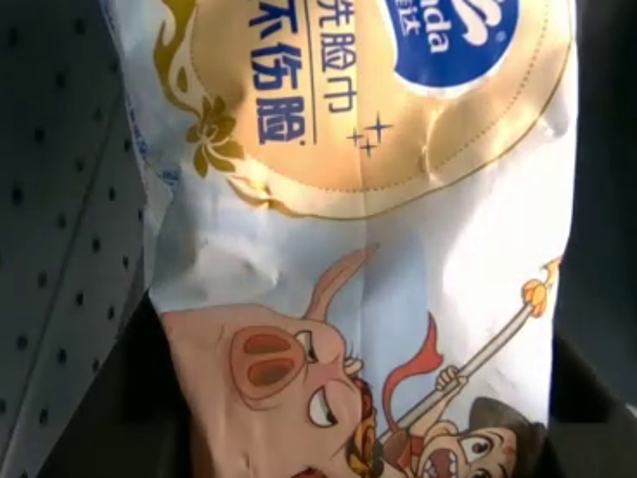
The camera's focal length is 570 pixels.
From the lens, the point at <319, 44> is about 8.6 cm away.
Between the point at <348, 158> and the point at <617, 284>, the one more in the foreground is the point at <348, 158>.
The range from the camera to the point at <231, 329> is 8.8 cm.
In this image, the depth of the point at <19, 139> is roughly 21.1 cm.
